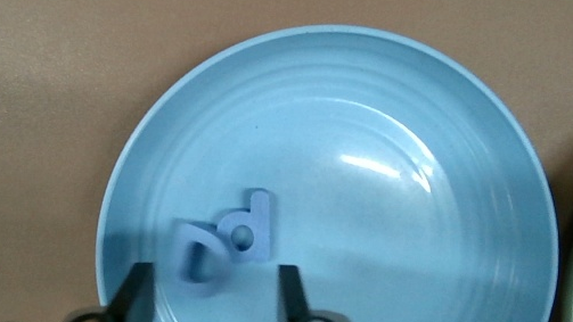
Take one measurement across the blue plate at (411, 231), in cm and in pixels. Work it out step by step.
Physical size ~ 19.2 cm
Edges: (100, 214), (553, 212)
Size in the image = sqrt((553 - 100)**2 + (214 - 212)**2) = 453 px
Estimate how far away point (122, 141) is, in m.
0.210
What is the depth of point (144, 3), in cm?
20.8
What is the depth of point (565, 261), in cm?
21.4
